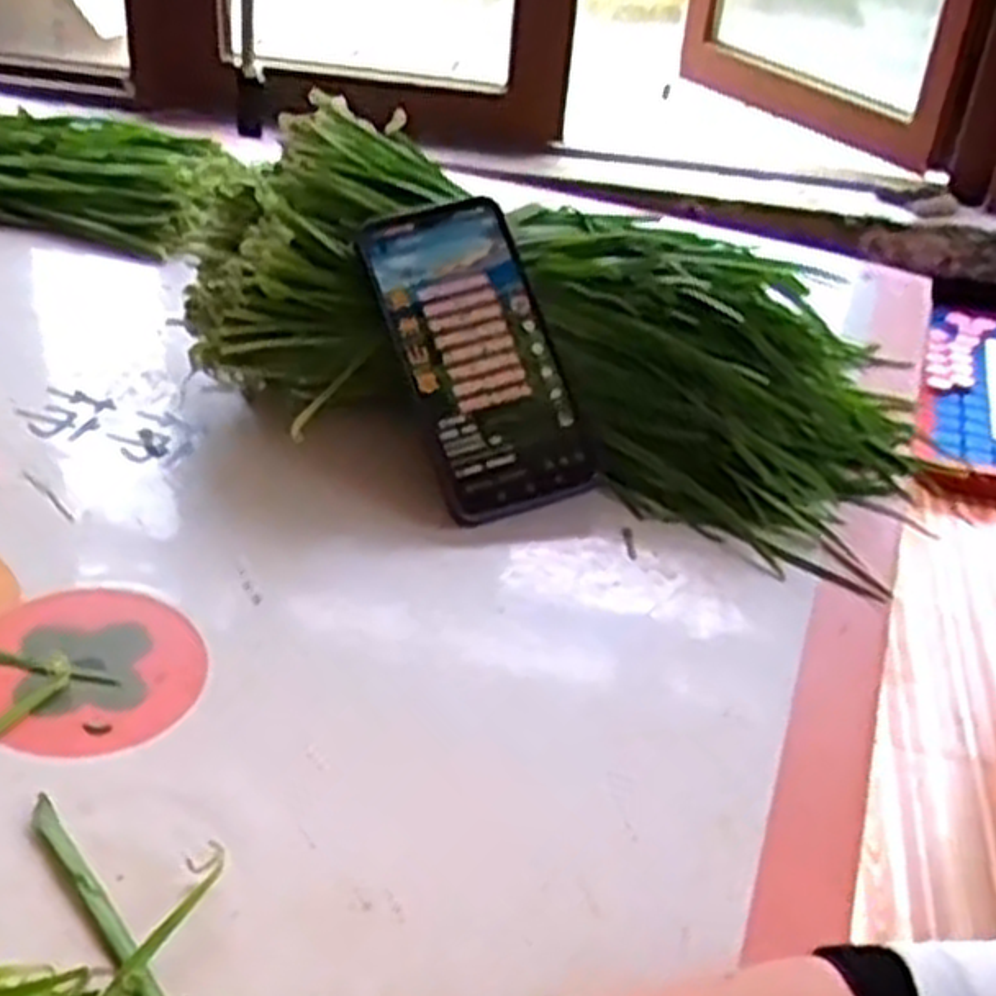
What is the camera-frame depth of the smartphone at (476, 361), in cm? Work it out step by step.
Edges: (426, 207), (531, 509)
Real span across the view ~ 15.8 cm
Apparent span = sqrt((531 - 426)**2 + (509 - 207)**2) = 320 px
Focal length ~ 1230 px
Depth = focal length * real span / apparent span = 1230 * 15.8 / 320 = 60.7 cm
